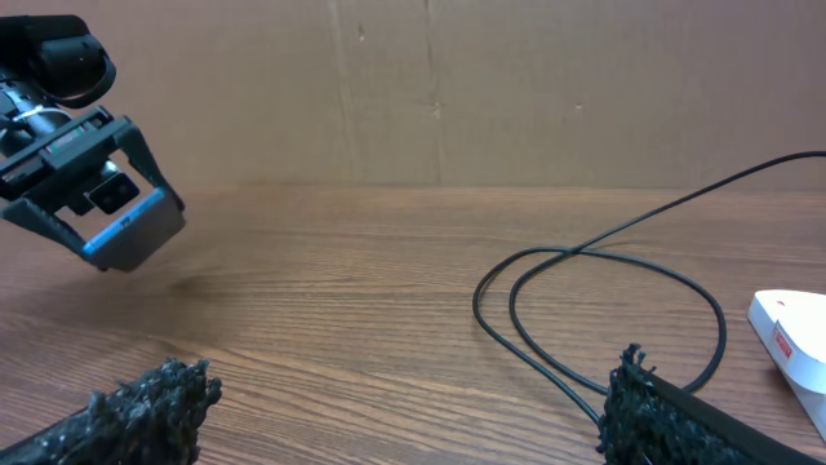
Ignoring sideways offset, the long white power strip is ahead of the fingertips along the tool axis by 150 millimetres.
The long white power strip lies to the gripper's right.
